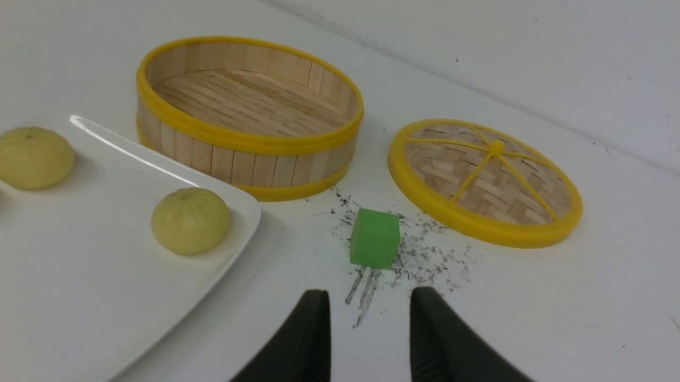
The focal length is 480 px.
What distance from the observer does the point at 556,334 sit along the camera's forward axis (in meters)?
0.390

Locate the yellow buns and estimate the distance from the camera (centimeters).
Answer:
[33,157], 36.7 centimeters

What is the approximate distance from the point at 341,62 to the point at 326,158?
1.141 ft

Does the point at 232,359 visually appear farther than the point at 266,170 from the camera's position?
No

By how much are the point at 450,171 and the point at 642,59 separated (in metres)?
0.359

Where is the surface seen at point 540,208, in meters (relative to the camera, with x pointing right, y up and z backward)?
(0.193, -0.009, -0.493)

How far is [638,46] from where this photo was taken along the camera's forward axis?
645 millimetres

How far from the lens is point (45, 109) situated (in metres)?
0.478

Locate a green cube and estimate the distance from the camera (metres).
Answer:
(375, 237), 0.387 metres

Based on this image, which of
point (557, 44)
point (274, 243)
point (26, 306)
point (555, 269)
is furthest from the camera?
point (557, 44)

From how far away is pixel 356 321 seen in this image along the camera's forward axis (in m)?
0.355

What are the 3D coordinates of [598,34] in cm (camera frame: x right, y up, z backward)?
(33.9, 22.5, -66.0)

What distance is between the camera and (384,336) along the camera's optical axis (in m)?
0.350

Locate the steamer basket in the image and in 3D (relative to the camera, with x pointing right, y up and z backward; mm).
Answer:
(249, 114), at (-106, 90, -507)

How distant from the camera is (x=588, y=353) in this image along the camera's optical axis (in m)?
0.381

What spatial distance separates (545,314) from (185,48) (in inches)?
17.58

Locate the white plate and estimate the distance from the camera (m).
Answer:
(79, 276), 0.330 m

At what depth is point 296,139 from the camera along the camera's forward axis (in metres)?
0.414

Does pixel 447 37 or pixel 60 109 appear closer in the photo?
pixel 60 109

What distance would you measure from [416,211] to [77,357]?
312 millimetres

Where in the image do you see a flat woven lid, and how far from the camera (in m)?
[484, 180], 0.499 m

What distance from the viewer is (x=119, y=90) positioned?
53.6 centimetres
